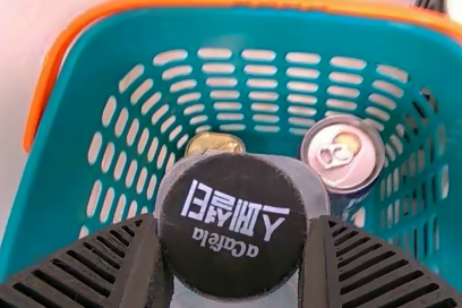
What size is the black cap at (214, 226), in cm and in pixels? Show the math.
Real size: about 3.8 cm
Edges: (159, 226), (306, 226)
Size in the image = 306 - 159 = 147 px
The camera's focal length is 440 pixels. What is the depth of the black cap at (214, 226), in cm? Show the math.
Distance from the camera = focal length * real size / size in the image = 440 * 3.8 / 147 = 11.4 cm
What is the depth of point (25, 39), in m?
0.452
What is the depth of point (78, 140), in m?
0.288
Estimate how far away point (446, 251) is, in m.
0.260
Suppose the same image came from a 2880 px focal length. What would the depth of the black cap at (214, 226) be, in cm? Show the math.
Distance from the camera = focal length * real size / size in the image = 2880 * 3.8 / 147 = 74.4 cm
